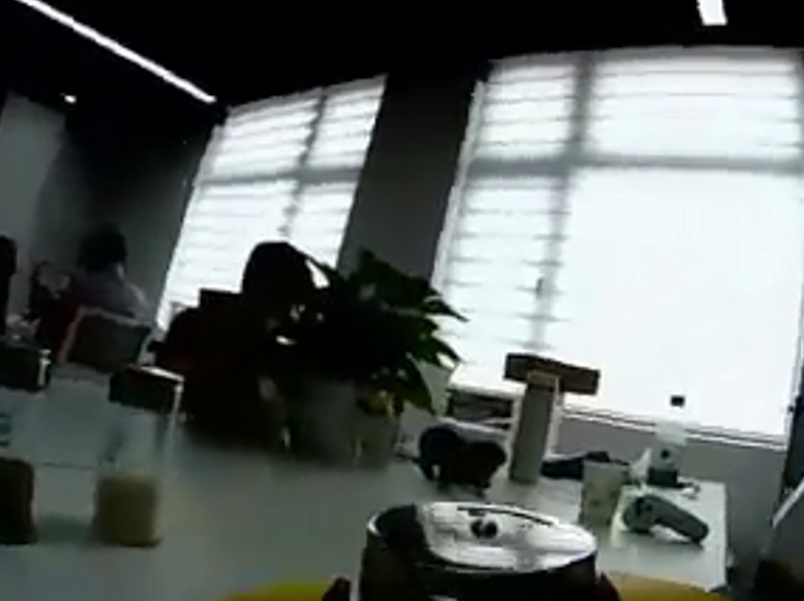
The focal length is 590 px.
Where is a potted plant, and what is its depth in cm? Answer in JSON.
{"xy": [365, 342], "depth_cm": 98.9}
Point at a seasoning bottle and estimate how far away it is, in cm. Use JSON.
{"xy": [148, 393], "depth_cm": 34.8}
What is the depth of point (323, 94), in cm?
361.6
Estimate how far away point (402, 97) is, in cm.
324.2
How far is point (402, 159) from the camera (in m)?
3.128
